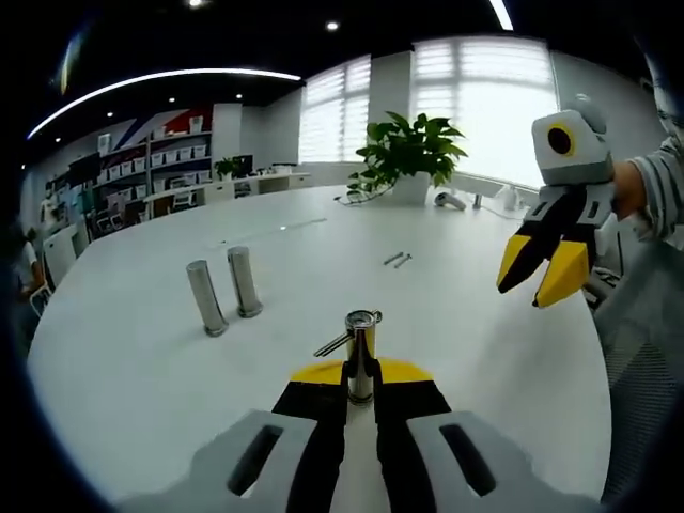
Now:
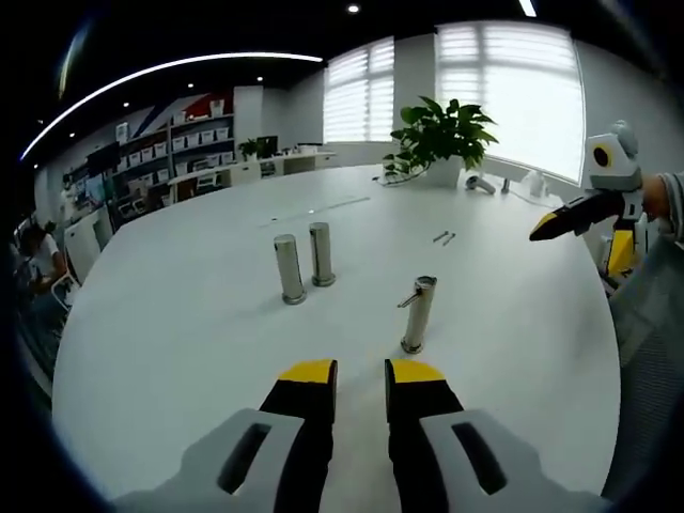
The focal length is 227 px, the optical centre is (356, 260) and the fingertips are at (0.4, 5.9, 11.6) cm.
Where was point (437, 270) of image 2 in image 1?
[382, 298]
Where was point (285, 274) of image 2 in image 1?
[202, 304]
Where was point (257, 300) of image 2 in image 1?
[185, 330]
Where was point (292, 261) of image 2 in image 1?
[207, 290]
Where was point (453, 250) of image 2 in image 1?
[409, 273]
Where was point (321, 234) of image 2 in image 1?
[240, 260]
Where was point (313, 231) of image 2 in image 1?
[230, 257]
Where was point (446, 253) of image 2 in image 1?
[399, 277]
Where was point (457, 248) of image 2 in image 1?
[413, 271]
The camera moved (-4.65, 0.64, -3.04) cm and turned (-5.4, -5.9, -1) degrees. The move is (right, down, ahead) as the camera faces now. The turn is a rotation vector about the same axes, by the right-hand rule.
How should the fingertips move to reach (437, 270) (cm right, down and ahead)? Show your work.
Same point in image 1: (382, 298)
Lens distortion: too large to triangulate
Depth by eye: about 26.7 cm
Right of the camera: about 10.0 cm
Down from the camera: about 1.2 cm
From the fingertips = (right, down, depth) - fingertips = (10.0, 1.2, 26.7) - (0.4, 5.9, 11.6) = (9.6, -4.7, 15.1) cm
Is that point where the fingertips would close? no
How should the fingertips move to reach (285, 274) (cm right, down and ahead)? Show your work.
Same point in image 1: (202, 304)
Lens distortion: too large to triangulate
Depth by eye: about 19.9 cm
Right of the camera: about -6.4 cm
Down from the camera: about 1.2 cm
From the fingertips = (right, down, depth) - fingertips = (-6.4, 1.2, 19.9) - (0.4, 5.9, 11.6) = (-6.8, -4.7, 8.3) cm
Is that point where the fingertips would close? no
